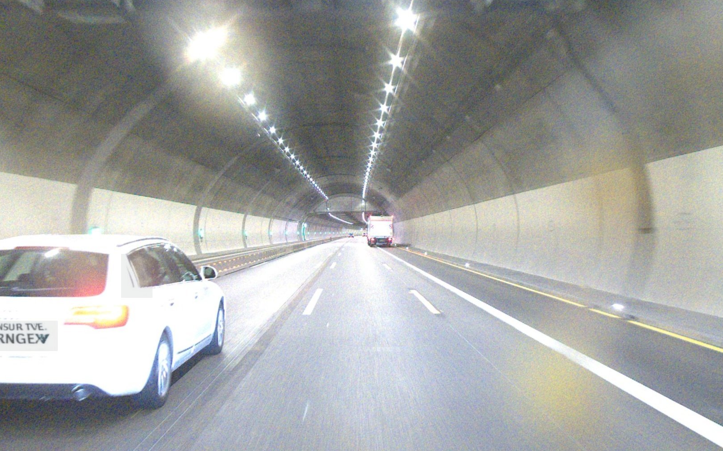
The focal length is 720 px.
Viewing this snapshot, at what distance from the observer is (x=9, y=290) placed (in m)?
5.10

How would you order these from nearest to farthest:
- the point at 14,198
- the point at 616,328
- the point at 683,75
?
the point at 616,328 → the point at 683,75 → the point at 14,198

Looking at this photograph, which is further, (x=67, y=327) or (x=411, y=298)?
(x=411, y=298)

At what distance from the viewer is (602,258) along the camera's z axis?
19614mm

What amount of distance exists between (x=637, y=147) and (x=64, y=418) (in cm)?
1485

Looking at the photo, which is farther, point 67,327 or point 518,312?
point 518,312

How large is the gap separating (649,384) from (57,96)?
1812 centimetres

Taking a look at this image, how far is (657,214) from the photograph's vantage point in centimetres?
1592

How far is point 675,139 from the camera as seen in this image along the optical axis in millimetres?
14791

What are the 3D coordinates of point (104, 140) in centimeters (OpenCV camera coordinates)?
(-912, -288, 2584)

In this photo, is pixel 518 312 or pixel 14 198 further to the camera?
pixel 14 198

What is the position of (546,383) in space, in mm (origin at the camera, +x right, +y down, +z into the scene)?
(1972, 1604, 7663)

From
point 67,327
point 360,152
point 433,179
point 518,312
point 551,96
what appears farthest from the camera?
point 360,152

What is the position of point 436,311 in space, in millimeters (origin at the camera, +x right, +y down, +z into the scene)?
(1529, 1672, 14670)

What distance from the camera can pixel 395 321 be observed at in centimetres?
1288

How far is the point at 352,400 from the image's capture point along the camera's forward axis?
6756mm

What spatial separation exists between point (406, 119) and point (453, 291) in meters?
18.9

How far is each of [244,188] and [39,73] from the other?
39150 mm

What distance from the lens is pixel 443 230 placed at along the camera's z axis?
54.6m

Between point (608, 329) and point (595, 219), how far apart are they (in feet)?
29.4

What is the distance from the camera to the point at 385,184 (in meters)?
78.7

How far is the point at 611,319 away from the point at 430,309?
3.63m

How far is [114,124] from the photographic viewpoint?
25577 mm
